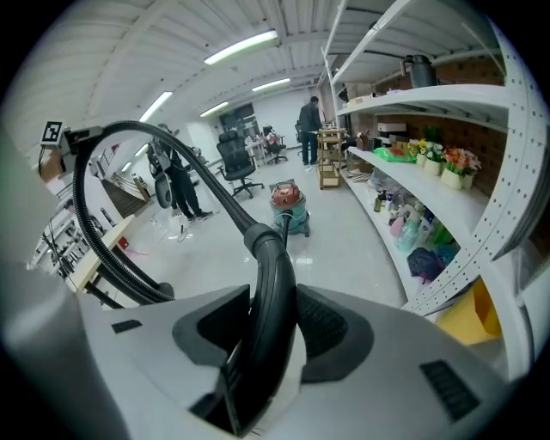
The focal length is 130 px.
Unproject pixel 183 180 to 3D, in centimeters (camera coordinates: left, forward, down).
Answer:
(126.1, 154.6, -60.1)

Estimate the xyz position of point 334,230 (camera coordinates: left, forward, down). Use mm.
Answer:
(-555, 1125, 70)

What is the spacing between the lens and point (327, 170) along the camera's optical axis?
2179 mm

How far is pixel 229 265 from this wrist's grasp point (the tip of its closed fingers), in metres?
1.116

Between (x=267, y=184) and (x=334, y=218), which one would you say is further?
(x=267, y=184)

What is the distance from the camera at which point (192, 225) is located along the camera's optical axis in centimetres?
191.3

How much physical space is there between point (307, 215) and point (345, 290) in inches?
32.81

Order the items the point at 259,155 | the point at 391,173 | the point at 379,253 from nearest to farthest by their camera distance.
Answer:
1. the point at 391,173
2. the point at 379,253
3. the point at 259,155

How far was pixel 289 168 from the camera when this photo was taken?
10.149 ft

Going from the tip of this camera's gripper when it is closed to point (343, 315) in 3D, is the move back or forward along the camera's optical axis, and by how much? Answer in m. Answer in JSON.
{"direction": "back", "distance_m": 0.050}

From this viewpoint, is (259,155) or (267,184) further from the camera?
(259,155)

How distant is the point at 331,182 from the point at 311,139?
1682 mm

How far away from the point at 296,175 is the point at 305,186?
25.19 inches

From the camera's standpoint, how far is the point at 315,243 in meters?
1.066

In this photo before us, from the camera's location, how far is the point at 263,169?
141.09 inches

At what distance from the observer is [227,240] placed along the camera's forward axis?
1.392 meters

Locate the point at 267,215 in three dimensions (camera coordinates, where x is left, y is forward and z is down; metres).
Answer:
(0.079, 1.587, -0.096)

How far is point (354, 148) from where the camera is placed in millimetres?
1110

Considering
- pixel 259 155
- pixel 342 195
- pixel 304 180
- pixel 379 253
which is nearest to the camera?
pixel 379 253

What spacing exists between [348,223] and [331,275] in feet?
1.951

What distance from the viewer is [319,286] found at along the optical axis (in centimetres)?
77.5

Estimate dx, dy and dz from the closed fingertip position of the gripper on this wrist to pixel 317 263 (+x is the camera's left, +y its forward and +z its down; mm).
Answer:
(-330, 810, 247)

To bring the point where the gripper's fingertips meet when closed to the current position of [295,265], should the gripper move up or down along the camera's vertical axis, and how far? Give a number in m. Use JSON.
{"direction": "down", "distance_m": 0.271}

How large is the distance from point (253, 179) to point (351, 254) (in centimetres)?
270.7

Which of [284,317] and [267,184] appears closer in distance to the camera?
[284,317]

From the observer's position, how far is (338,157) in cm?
151.6

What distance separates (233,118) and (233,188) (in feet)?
15.350
